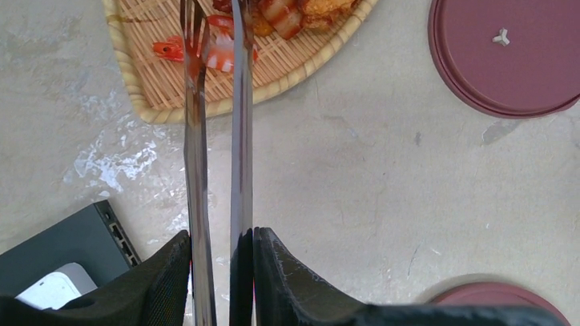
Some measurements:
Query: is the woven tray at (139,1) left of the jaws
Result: yes
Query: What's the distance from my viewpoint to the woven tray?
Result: approximately 9.9 inches
